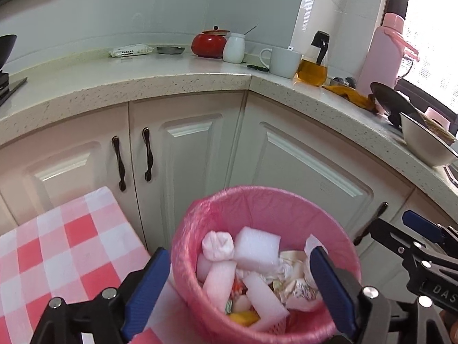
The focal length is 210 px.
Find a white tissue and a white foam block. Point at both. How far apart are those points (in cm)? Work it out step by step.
White tissue: pixel (217, 244), depth ~ 29.6 cm
White foam block: pixel (257, 247), depth ~ 31.6 cm
Gap across the image ~ 6.0 cm
Depth gap = 31.6 - 29.6 = 2.0 cm
Total distance = sqrt(gap across the image**2 + depth gap**2) = sqrt(6.0**2 + 2.0**2) = 6.3 cm
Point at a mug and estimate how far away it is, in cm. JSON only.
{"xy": [284, 60], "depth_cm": 50.5}
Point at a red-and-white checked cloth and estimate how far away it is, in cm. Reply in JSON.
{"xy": [82, 247], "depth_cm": 25.1}
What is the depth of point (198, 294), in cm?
18.3
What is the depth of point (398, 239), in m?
0.127
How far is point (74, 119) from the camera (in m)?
0.247
